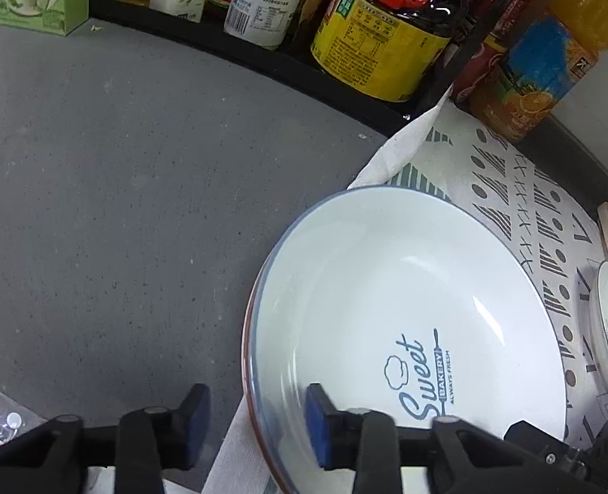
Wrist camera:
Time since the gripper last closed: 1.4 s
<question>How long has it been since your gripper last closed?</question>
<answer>It has been 1.4 seconds since my gripper last closed.</answer>
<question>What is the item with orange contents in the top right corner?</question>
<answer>A bottle with an orange cap or contents</answer>
<question>the brown-rimmed plate near (250,369) vs the surface at (339,229), which is further away
Answer in JSON.</question>
<answer>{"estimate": "surface at (339,229)"}</answer>
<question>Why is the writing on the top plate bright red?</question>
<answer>It isn't red; the writing is blue.</answer>
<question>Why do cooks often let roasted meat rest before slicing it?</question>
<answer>Resting helps the meat keep its juices when it is cut.</answer>
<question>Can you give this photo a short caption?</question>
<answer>Stacked plates on a grey worktop</answer>
